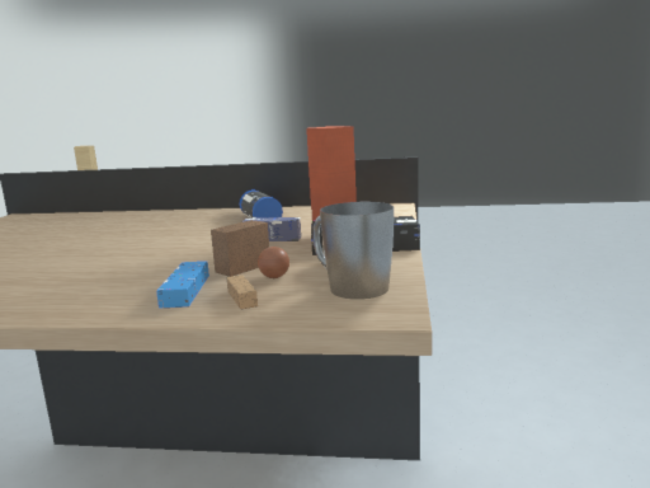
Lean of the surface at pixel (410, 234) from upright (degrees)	0°
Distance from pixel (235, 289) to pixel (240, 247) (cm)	14 centimetres
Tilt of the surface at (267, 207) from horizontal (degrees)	90°
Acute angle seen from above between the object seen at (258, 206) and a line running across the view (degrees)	68°
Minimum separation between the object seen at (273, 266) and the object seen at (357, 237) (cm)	4 centimetres
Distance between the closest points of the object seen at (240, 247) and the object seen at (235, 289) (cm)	7 centimetres
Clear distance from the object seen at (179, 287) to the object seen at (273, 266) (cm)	8 centimetres
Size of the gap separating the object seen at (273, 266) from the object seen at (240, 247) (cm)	4 centimetres
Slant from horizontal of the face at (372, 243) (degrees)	86°
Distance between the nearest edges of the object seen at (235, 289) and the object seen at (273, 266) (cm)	4 centimetres
